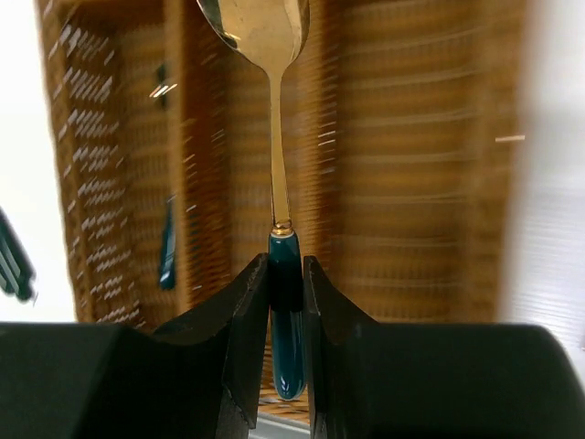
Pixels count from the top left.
(1) For this image, determine the depth of point <323, 50>. (in centimeters)
Solution: about 23.1 centimetres
(2) Looking at this photo, what's the depth of point <68, 205> in centimeters?
Solution: about 26.1 centimetres
(3) With point <54, 347> as zero, what's the depth of point <95, 197> in centimeters?
Solution: about 24.2 centimetres
(4) Work out whether point <71, 88> or point <538, 104> is the more distant one.
Solution: point <71, 88>
(5) Tell me how far into the scene point <112, 274> sits, measured from the camera. (in centimeters)
Solution: about 29.4 centimetres
(6) What distance separates point <323, 50> from point <112, 274> in centimeters?
Solution: about 23.8 centimetres
(7) Taking depth into account, what's the distance between point <95, 197> and point <68, 205> in centimeters?
Solution: about 2.0 centimetres
